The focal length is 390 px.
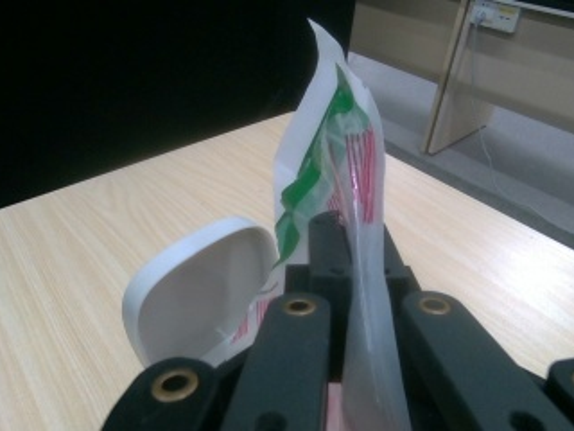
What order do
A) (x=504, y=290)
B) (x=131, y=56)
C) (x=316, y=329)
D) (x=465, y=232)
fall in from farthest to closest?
(x=131, y=56)
(x=465, y=232)
(x=504, y=290)
(x=316, y=329)

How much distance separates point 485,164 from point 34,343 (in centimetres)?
199.2

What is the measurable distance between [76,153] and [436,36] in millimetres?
1473

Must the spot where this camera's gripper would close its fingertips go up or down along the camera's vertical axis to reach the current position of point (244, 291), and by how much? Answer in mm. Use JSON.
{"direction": "down", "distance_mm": 30}

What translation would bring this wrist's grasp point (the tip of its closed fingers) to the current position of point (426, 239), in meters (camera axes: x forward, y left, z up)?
(0.316, -0.142, -0.018)

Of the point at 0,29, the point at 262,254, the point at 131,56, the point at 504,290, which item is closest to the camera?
the point at 262,254

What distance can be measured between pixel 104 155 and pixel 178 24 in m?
0.319

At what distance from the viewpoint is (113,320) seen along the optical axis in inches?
13.25

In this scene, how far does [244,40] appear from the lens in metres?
0.997

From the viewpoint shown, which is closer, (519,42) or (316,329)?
(316,329)

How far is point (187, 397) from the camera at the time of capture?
0.056 meters

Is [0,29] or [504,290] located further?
[0,29]

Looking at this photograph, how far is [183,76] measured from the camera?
2.975 feet

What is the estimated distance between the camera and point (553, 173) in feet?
6.053

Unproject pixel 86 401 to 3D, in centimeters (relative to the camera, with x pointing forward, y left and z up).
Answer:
(28.4, 14.3, -13.3)

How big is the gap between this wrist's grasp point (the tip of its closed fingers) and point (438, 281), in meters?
0.308

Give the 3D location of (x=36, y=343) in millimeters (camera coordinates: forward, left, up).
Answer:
(318, 199, -102)

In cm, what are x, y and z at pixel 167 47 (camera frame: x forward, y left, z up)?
(84.2, 25.3, 35.8)

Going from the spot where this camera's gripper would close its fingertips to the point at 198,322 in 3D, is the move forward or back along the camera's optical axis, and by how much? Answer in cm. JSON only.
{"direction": "forward", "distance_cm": 6.5}

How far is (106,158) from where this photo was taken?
854 millimetres

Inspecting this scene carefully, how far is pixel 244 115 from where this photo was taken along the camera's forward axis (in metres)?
1.126

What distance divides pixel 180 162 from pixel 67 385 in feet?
1.001

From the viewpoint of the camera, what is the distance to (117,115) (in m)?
0.827

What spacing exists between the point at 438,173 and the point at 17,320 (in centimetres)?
177.0

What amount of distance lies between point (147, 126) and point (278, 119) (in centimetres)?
39.4

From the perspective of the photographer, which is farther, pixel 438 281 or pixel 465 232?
pixel 465 232

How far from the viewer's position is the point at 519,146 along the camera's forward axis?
2.021 m
